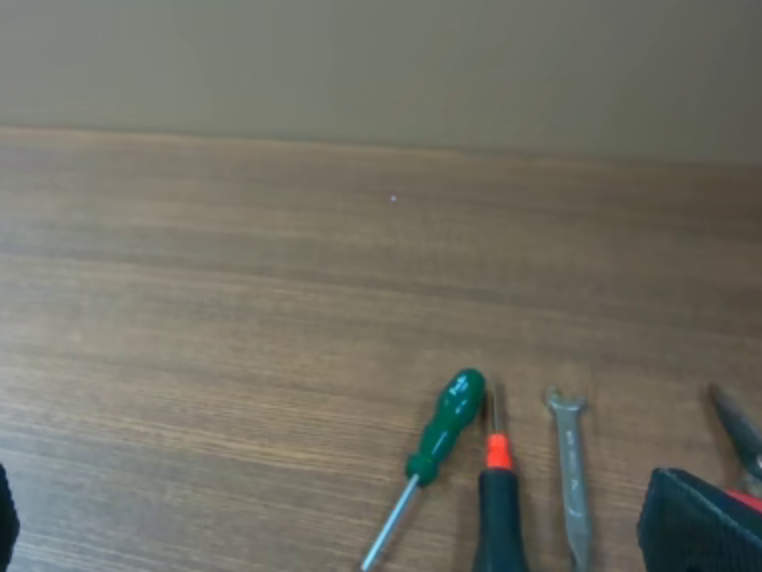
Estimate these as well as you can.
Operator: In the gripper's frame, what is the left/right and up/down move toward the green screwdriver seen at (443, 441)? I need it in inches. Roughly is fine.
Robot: right by 2, down by 5
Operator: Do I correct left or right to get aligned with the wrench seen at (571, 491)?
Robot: right
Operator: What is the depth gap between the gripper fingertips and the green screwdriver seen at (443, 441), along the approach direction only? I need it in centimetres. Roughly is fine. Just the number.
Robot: 17
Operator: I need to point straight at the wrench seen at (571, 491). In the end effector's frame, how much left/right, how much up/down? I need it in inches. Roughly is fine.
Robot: right by 4, down by 6
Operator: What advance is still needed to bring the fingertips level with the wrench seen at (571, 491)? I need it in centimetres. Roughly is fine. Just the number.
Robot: 15
